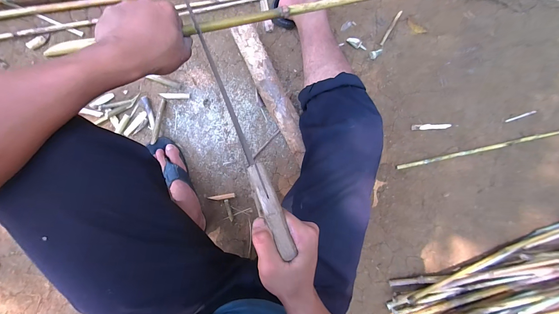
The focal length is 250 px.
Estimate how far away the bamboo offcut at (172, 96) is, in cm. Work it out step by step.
Opposite edges: (159, 95), (190, 95)
Actual span ~ 8.2 cm
Span in the image = 190 - 159 = 31 px
Distance = focal length * actual span / span in the image = 250 * 8.2 / 31 = 66.1 cm
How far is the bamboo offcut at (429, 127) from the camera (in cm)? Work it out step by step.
Opposite edges: (410, 127), (451, 126)
Actual span ~ 12.6 cm
Span in the image = sqrt((451 - 410)**2 + (127 - 126)**2) = 41 px
Distance = focal length * actual span / span in the image = 250 * 12.6 / 41 = 76.8 cm
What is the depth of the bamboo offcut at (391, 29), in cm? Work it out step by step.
Opposite edges: (401, 10), (380, 45)
Actual span ~ 12.4 cm
Span in the image = sqrt((401 - 380)**2 + (45 - 10)**2) = 41 px
Distance = focal length * actual span / span in the image = 250 * 12.4 / 41 = 75.6 cm
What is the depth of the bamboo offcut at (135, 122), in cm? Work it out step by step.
Opposite edges: (146, 112), (124, 135)
Actual span ~ 8.4 cm
Span in the image = sqrt((146 - 124)**2 + (135 - 112)**2) = 32 px
Distance = focal length * actual span / span in the image = 250 * 8.4 / 32 = 65.6 cm
